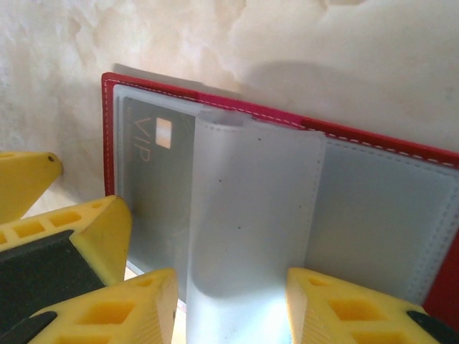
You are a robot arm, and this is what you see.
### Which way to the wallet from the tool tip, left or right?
right

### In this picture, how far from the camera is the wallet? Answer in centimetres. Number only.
7.8

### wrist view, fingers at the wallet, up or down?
up

